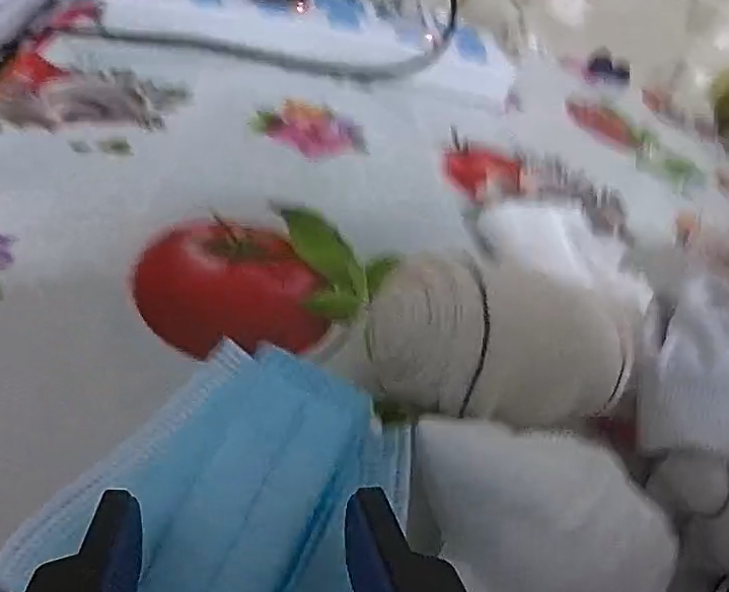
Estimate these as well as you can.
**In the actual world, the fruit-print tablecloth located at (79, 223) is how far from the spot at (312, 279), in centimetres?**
8.7 centimeters

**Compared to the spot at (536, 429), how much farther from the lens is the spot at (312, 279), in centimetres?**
4.7 centimeters

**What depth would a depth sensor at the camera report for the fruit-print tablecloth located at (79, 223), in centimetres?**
20.7 centimeters

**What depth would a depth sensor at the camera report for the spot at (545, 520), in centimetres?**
13.2 centimeters

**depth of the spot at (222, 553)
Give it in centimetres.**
10.8 centimeters

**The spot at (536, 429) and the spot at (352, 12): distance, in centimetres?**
30.3 centimeters

